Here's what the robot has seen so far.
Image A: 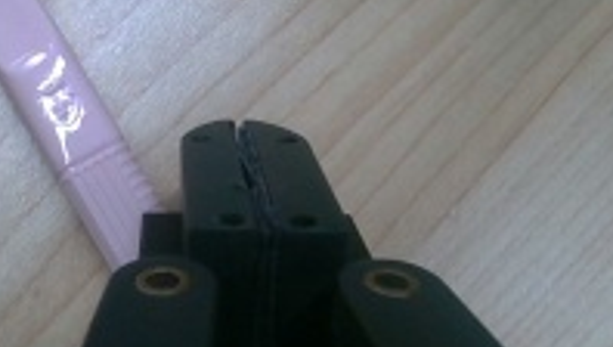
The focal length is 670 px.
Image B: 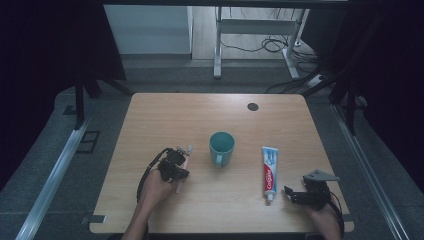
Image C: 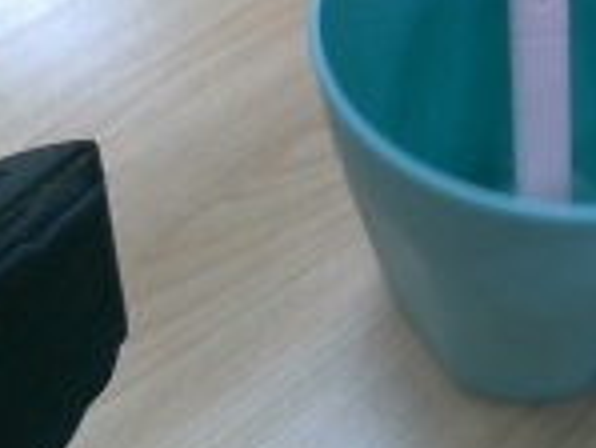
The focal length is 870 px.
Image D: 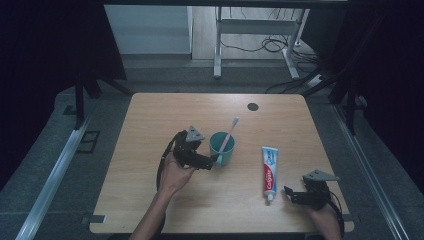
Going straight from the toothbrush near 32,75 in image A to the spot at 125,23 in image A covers 0.7 inches.
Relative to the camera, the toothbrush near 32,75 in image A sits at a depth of 4.2 inches.
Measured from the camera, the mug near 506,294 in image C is 6.0 inches away.
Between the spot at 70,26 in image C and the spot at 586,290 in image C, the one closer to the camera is the spot at 586,290 in image C.
